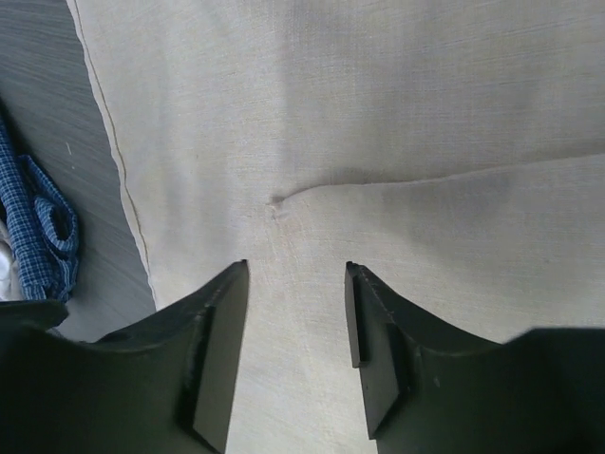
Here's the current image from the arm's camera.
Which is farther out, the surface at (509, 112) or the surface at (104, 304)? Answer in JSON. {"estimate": "surface at (104, 304)"}
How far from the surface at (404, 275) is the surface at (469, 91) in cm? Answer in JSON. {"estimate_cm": 8}
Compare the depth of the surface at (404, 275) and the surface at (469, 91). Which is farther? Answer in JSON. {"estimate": "surface at (404, 275)"}
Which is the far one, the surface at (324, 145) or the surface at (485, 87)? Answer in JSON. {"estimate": "surface at (324, 145)"}
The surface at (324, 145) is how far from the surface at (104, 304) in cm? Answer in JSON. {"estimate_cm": 36}
